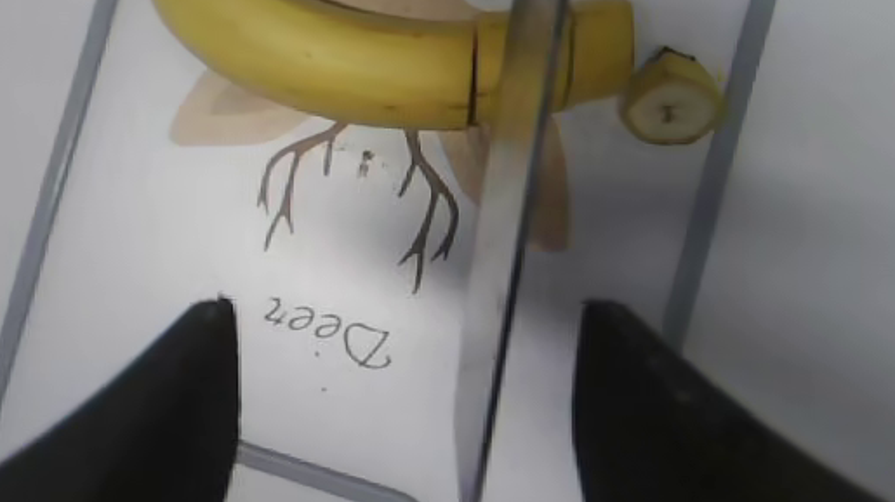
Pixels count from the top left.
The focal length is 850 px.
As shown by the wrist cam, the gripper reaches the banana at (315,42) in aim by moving up.
